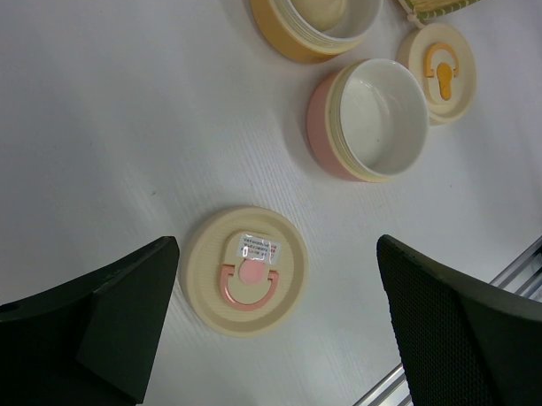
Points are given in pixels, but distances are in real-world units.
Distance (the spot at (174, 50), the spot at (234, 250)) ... 17.4 cm
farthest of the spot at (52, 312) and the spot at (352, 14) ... the spot at (352, 14)
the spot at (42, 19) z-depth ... 24.5 cm
